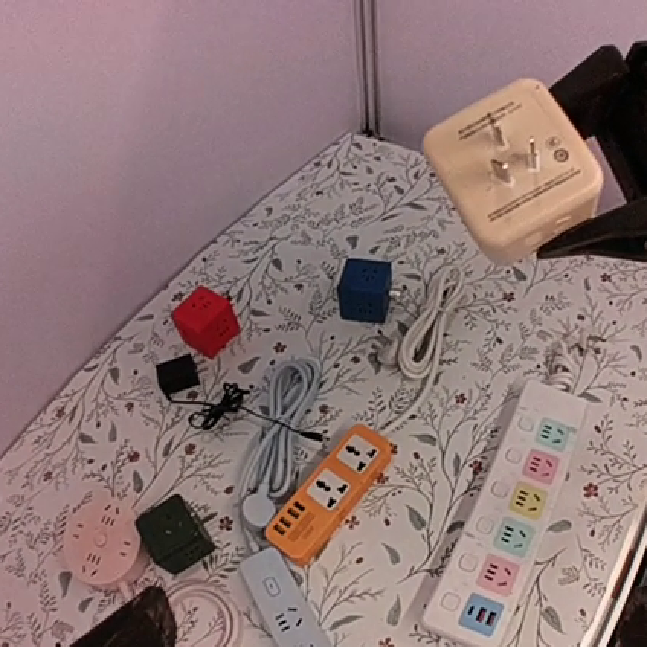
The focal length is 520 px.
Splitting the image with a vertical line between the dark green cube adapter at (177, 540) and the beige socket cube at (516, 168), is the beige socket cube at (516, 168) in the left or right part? Right
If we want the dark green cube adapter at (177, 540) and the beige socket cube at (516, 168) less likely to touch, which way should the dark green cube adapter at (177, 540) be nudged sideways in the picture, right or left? Left
